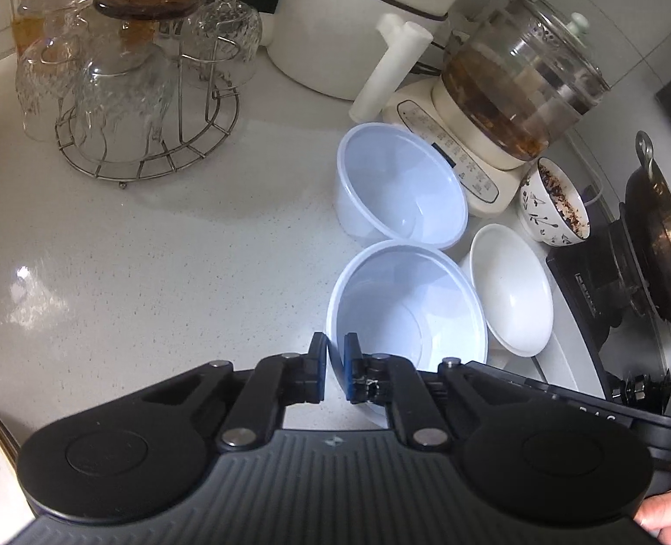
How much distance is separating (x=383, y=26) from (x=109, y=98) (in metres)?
0.22

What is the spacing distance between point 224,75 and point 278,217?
162 millimetres

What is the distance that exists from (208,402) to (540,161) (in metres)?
0.44

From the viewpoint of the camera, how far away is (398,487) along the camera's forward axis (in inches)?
1.83

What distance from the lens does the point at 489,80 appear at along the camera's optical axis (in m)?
0.26

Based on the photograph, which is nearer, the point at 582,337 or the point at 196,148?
the point at 196,148

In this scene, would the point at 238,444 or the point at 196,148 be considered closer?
the point at 238,444

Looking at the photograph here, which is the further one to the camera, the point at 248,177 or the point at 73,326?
the point at 248,177

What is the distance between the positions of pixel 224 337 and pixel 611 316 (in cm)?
57.3

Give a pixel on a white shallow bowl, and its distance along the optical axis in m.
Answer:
[510,292], 0.289 m

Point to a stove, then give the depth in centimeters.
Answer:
(586, 293), 37.4 centimeters

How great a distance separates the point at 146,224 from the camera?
0.19 meters

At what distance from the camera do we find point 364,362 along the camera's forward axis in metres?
0.12

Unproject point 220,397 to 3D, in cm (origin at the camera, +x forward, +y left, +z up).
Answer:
(8.0, 3.1, -3.4)

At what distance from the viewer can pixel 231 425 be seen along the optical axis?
0.210 feet

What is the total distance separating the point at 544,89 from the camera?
22.7cm

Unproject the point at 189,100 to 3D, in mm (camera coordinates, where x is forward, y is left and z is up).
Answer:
(230, 125, 146)

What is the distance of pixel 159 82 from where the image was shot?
144 mm

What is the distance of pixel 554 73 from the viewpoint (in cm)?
20.9
